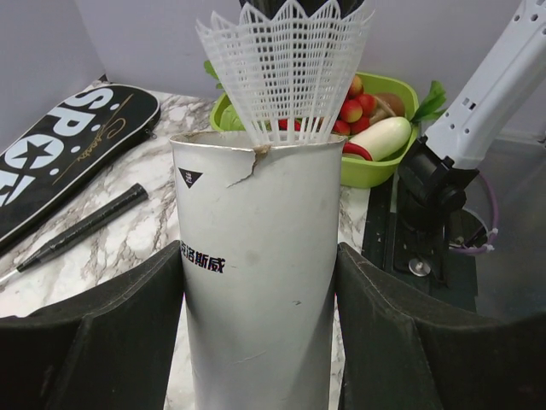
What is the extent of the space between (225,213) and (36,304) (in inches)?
18.92

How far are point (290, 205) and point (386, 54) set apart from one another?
66.1 cm

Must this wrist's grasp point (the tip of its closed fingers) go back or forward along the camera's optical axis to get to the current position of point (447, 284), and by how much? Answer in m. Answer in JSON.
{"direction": "forward", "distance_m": 0.313}

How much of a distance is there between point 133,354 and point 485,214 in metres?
0.598

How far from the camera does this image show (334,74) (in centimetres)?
10.4

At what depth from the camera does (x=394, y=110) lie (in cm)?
60.3

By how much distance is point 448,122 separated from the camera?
395 mm

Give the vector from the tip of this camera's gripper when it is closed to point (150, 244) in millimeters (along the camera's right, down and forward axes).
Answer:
(-186, 36, 364)

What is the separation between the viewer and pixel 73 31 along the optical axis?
0.757 m

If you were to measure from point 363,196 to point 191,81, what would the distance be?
1.716ft

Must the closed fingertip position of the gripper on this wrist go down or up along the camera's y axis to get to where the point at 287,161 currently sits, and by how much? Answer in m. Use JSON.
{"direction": "up", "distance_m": 0.033}

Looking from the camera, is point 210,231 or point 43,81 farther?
point 43,81

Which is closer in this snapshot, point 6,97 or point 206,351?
point 206,351

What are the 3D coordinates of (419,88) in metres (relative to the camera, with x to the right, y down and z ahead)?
(0.295, -0.247, 0.679)

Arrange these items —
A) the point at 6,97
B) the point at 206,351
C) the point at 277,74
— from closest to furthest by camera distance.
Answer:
the point at 277,74
the point at 206,351
the point at 6,97

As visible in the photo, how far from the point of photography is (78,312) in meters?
0.075

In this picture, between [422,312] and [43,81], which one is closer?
[422,312]

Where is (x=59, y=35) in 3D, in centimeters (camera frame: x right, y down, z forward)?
(-47.5, -38.1, 72.7)

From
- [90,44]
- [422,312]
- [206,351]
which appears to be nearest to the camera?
[422,312]

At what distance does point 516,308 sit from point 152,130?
0.700 m

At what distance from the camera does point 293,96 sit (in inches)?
4.10

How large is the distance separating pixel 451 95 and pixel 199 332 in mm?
722

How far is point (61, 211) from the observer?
0.557 m

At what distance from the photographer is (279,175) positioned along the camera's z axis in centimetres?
10.1

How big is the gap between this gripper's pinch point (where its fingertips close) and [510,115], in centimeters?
36.0

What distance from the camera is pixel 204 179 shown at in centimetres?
10.4

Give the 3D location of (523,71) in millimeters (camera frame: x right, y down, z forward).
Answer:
(243, -135, 324)
